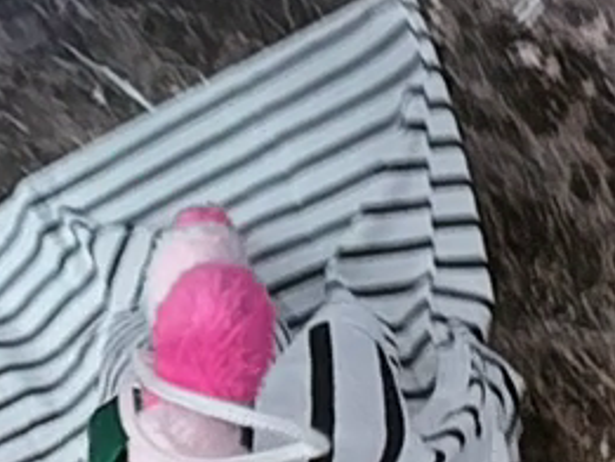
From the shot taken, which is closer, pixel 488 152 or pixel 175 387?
pixel 175 387

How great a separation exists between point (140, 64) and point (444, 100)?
0.179 meters

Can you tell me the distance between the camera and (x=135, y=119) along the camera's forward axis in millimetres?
434

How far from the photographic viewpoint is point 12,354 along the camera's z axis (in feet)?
1.332

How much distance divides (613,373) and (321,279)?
13.8cm

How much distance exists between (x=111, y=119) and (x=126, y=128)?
0.013 m

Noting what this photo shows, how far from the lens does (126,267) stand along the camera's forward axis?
403 mm

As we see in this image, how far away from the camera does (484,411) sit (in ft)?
0.920

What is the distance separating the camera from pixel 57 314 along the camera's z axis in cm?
40.8

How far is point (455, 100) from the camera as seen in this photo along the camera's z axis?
378 millimetres

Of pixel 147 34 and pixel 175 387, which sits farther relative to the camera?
pixel 147 34

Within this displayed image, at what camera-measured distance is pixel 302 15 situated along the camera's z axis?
0.419m

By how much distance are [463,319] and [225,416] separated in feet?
0.859

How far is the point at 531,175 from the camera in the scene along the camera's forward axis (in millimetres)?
357

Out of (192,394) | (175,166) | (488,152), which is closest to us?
(192,394)

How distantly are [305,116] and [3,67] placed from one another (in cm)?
21.6

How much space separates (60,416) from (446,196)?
0.217m

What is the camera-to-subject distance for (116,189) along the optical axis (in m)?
0.423

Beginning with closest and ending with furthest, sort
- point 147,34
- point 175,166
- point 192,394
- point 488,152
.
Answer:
point 192,394, point 488,152, point 175,166, point 147,34

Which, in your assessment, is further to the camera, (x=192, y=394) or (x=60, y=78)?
(x=60, y=78)

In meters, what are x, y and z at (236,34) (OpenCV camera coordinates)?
(-0.038, -0.107, 0.429)

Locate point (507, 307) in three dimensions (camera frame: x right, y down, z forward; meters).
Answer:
(0.087, 0.034, 0.345)

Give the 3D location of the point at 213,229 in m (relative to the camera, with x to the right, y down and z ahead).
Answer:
(-0.012, 0.000, 0.100)
